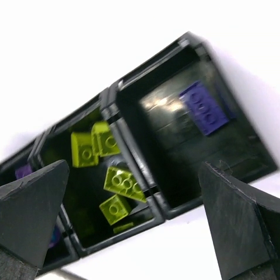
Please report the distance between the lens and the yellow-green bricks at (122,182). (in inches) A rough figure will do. It's 12 inches away.
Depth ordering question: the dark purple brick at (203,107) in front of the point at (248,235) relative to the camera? no
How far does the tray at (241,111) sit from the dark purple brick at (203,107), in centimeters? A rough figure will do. Somewhere around 8 centimeters.
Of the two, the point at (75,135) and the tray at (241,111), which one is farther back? The farther one is the point at (75,135).
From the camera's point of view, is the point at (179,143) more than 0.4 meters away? no
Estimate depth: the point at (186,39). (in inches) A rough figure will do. About 10 inches from the camera.
